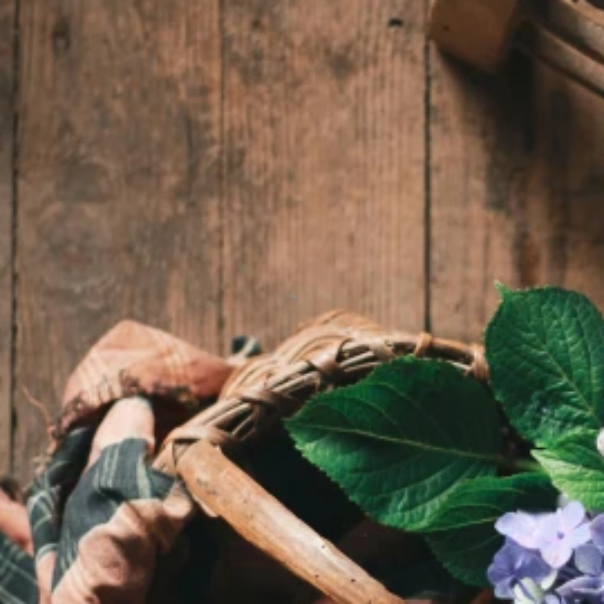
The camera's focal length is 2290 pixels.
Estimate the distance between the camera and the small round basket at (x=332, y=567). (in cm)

98.3 cm

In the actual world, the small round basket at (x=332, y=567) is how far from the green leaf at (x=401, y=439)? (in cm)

7.5 cm

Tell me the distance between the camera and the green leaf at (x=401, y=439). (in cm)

102.7 cm

